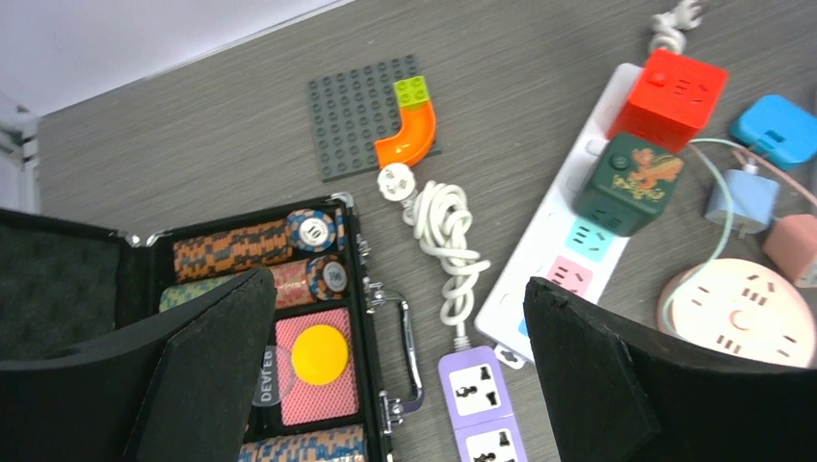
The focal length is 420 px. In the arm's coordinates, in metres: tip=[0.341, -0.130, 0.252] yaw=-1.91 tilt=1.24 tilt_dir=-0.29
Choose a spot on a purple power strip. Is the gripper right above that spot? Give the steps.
Purple power strip: at (478, 399)
Going straight down, the gripper lands at: (438, 348)
Offset right in the picture: about 0.033 m
Offset up in the picture: about -0.042 m
Picture right, in the arm's axes = (cos(yaw), sin(yaw)) = (cos(-1.91), sin(-1.91)) = (-0.333, -0.943)
Picture up, in the arm's axes = (-sin(yaw), cos(yaw)) = (0.943, -0.333)
Move = offset right * picture right + offset up * picture up = 0.033 * (-0.333, -0.943) + (-0.042) * (0.943, -0.333) = (-0.051, -0.017) m
Target = tip + move = (0.341, -0.130) + (-0.051, -0.017) = (0.290, -0.147) m
Length of the move = sqrt((-0.051)^2 + (-0.017)^2) = 0.054 m
Lined up (within 0.02 m)? 0.054 >= 0.02, so no
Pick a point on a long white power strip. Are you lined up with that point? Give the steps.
Long white power strip: at (568, 252)
Going straight down, the gripper lands at: (438, 348)
Offset right in the picture: about 0.116 m
Offset up in the picture: about 0.075 m
Picture right, in the arm's axes = (cos(yaw), sin(yaw)) = (cos(-1.91), sin(-1.91)) = (-0.333, -0.943)
Picture up, in the arm's axes = (-sin(yaw), cos(yaw)) = (0.943, -0.333)
Move = offset right * picture right + offset up * picture up = 0.116 * (-0.333, -0.943) + 0.075 * (0.943, -0.333) = (0.032, -0.134) m
Target = tip + move = (0.341, -0.130) + (0.032, -0.134) = (0.373, -0.264) m
Length of the move = sqrt(0.032^2 + (-0.134)^2) = 0.138 m
Lined up (within 0.02 m)? 0.138 >= 0.02, so no
